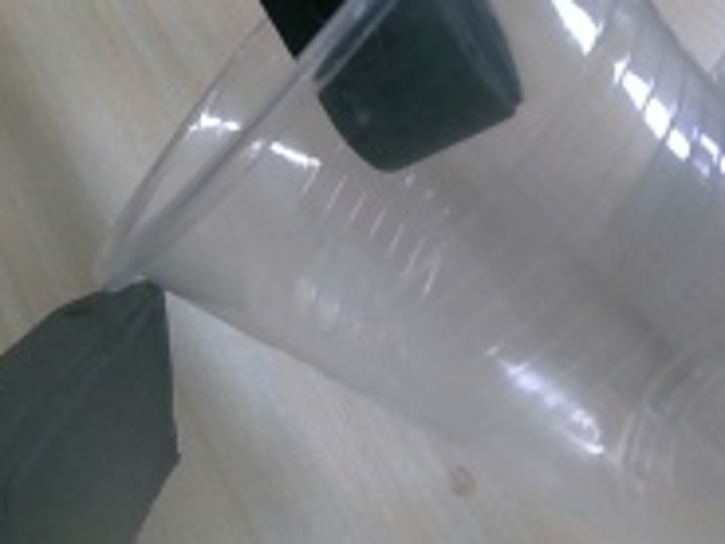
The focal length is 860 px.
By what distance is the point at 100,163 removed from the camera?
0.677 feet

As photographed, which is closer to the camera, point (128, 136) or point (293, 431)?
point (293, 431)

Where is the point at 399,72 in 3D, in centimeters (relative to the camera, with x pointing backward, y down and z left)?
(-11.3, -2.6, -0.5)

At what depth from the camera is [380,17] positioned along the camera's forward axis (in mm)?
110

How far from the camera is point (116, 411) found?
8.6cm

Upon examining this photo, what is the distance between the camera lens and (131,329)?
8.9 cm

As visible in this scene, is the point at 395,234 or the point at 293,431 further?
the point at 293,431

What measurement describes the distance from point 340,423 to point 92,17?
135 mm

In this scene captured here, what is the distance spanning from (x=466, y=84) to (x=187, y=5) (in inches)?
6.30

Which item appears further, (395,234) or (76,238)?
(76,238)

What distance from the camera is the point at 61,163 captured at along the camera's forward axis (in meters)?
0.203

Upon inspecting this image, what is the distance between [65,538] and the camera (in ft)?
0.250

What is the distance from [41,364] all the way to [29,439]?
0.012 m

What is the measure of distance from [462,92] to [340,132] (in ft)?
0.056

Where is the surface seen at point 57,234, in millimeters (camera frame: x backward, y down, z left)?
(-191, -8, 66)

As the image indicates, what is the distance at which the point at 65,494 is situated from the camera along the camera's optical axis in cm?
7.6

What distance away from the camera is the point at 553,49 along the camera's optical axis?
0.378 ft

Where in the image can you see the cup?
(526, 289)
